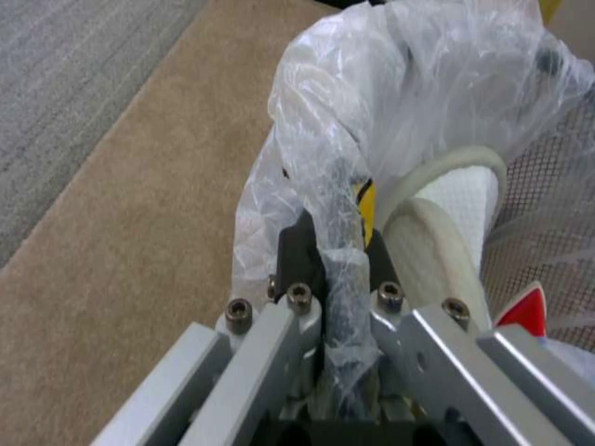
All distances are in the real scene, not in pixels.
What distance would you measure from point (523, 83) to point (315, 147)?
112 mm

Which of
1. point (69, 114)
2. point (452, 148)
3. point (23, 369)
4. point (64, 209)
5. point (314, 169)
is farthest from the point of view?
point (69, 114)

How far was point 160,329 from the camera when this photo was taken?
0.38 meters

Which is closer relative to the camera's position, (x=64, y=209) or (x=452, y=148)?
(x=452, y=148)

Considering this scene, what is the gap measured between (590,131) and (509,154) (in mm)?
38

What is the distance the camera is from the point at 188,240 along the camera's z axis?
444mm

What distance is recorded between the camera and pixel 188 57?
0.67m

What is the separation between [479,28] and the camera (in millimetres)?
129

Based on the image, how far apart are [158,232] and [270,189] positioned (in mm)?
355

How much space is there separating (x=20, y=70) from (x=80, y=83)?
11.1 cm

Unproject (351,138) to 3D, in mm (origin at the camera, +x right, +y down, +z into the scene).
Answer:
(19, -22, 104)

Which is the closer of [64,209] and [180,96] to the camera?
[64,209]

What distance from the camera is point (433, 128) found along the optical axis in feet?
0.47

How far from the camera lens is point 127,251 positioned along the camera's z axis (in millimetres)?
420

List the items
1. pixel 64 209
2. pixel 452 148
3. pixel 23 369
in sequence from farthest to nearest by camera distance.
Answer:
pixel 64 209, pixel 23 369, pixel 452 148

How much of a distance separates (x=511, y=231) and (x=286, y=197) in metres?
0.16

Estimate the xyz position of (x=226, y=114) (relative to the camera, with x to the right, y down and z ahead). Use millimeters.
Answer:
(-136, -163, 592)

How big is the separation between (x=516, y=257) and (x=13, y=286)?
0.53 m

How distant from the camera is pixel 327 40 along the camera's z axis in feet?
0.38

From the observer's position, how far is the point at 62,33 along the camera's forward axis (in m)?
0.65

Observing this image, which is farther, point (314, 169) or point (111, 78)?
point (111, 78)

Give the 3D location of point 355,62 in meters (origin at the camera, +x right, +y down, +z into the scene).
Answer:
(0.022, -0.046, 0.112)

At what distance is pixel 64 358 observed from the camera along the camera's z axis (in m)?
0.34
